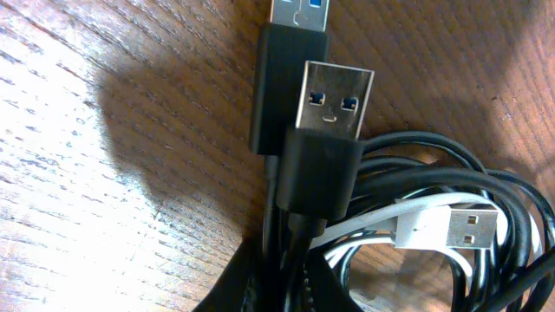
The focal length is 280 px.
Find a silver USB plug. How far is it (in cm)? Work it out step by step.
Location: (336, 83)
Endpoints: (328, 133), (339, 66)
Span in pixels = √((339 − 328)² + (133 − 66)²) = 68 px
Real span ≈ 1.3 cm
Depth = focal length × real span / span in pixels = 280 × 1.3 / 68 = 5.4 cm
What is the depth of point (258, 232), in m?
0.093
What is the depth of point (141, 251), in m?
0.085
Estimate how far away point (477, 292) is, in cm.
9.4
